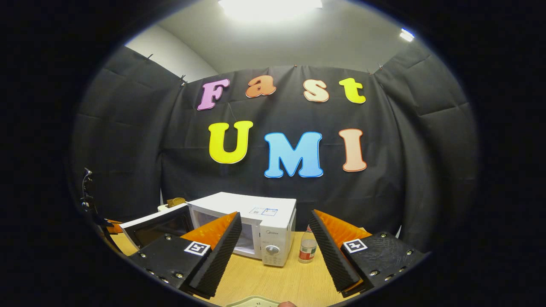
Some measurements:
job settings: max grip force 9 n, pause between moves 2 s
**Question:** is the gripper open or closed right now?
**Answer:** open

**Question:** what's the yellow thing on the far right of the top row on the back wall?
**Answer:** a letter t

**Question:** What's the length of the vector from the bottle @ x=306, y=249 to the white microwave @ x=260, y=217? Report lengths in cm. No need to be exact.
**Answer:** 20

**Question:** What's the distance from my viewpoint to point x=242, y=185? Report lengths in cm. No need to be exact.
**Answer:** 81

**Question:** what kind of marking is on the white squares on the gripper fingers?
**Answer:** black and white fiducial tags

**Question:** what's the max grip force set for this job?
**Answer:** the max grip force is set to 9 n.

